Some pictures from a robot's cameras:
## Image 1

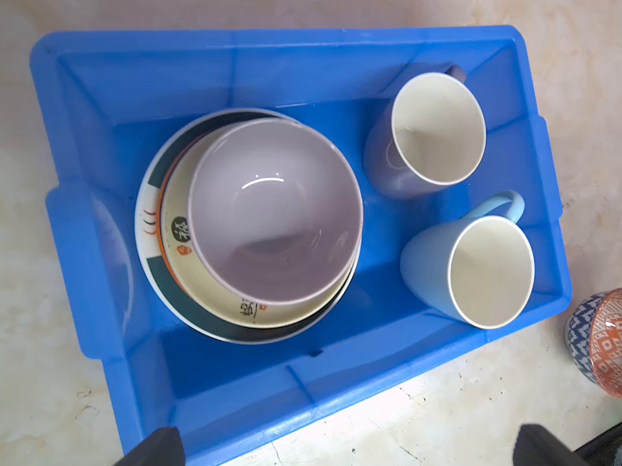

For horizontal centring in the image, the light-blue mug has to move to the left.
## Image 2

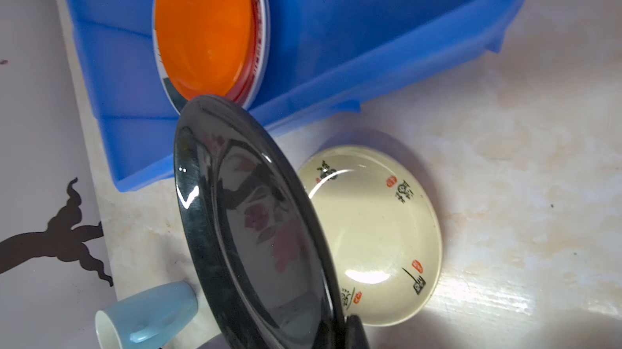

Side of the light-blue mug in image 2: left.
